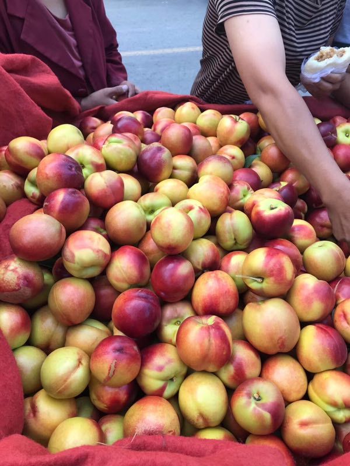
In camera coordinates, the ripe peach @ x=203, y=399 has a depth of 607 millimetres.
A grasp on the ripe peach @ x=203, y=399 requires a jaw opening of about 62 millimetres.
